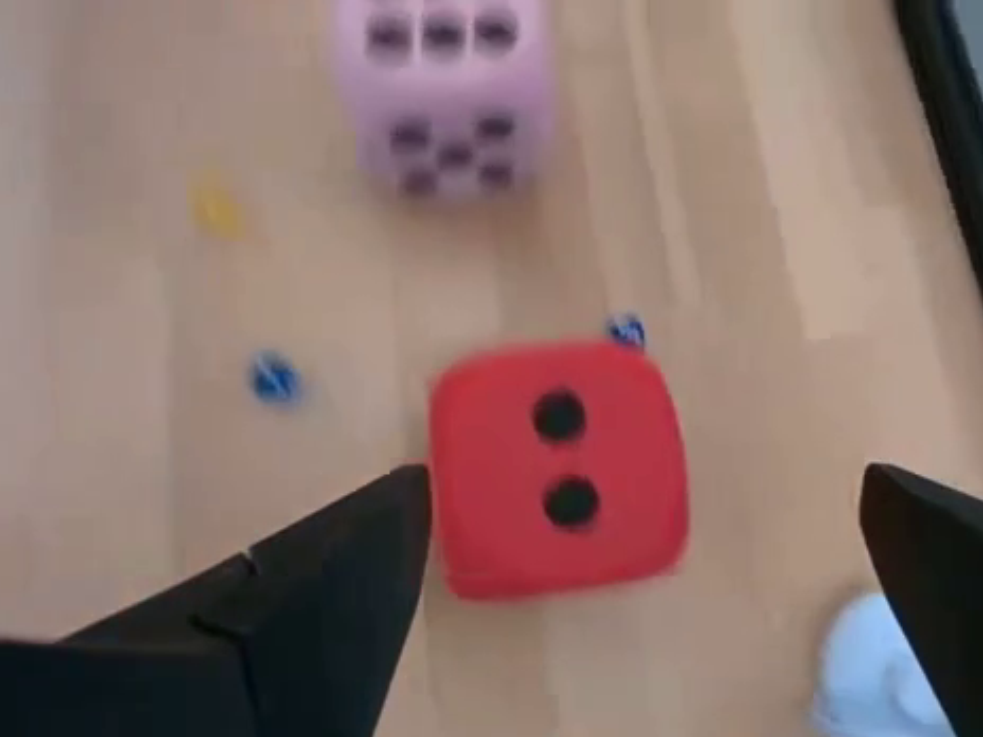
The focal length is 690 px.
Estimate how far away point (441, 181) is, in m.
0.303
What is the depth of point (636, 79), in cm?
34.9
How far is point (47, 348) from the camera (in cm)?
27.6
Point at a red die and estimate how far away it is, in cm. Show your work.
Location: (553, 422)
Opposite edges: (540, 347), (574, 586)
Apparent size = sqrt((574 - 540)^2 + (586 - 347)^2) = 241 px
Real size: about 7.6 cm
Distance from the camera = focal length * real size / apparent size = 690 * 7.6 / 241 = 21.8 cm
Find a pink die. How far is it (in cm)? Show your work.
Location: (445, 60)
Opposite edges: (346, 99), (551, 99)
Apparent size = 551 - 346 = 205 px
Real size: about 7.7 cm
Distance from the camera = focal length * real size / apparent size = 690 * 7.7 / 205 = 25.9 cm
